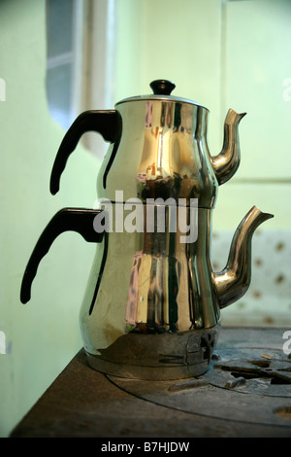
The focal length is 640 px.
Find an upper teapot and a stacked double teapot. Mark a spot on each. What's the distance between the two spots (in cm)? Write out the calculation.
Upper teapot: at (155, 148), depth ~ 62.6 cm
Stacked double teapot: at (154, 237), depth ~ 61.9 cm
Offset in the image plane ~ 8.6 cm
Depth offset = 62.6 - 61.9 = 0.7 cm
Straight-line distance = sqrt(offset in the image plane**2 + depth offset**2) = sqrt(8.6**2 + 0.7**2) = 8.6 cm
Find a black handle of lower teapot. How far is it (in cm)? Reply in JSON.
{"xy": [52, 232], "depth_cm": 63.0}
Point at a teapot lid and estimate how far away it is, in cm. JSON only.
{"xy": [161, 93], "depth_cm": 66.3}
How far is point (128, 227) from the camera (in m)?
0.626
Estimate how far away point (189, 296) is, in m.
0.619
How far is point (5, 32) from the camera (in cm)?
65.5
